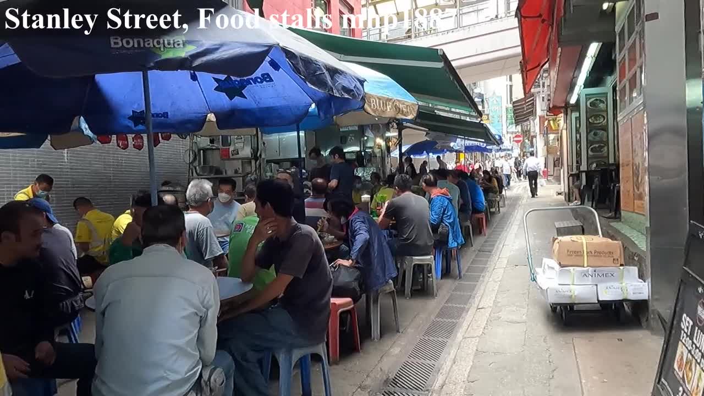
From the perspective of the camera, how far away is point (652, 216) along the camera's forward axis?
4539mm

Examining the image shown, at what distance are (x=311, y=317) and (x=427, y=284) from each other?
3918 millimetres

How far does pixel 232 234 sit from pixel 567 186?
14370mm

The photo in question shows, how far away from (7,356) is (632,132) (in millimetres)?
6101

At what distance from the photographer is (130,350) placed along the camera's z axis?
2.18 meters

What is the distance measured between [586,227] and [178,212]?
804cm

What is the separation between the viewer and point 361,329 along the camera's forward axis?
5.35 m

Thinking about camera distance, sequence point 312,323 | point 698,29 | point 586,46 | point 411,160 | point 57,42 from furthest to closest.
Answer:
point 411,160 > point 586,46 > point 698,29 > point 312,323 > point 57,42

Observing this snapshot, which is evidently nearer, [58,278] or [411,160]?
[58,278]

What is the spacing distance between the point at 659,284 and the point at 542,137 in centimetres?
3364

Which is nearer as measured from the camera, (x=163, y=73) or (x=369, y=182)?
(x=163, y=73)

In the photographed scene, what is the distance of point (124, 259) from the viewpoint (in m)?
3.98

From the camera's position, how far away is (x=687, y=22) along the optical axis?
4.30 meters

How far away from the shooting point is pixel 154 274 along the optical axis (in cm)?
225

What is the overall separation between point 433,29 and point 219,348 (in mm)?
17958

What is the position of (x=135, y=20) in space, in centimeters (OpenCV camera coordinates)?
(-123, -100, 282)

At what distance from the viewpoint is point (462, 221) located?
9719mm

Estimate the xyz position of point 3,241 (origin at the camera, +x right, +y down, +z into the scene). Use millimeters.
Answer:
(-1870, 234, 2680)

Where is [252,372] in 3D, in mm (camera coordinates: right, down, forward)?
(-618, 1077, 3094)

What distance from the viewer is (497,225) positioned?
1328 centimetres

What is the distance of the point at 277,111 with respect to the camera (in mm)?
5445

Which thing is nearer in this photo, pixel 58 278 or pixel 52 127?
pixel 58 278

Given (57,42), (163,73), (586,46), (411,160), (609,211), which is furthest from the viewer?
(411,160)
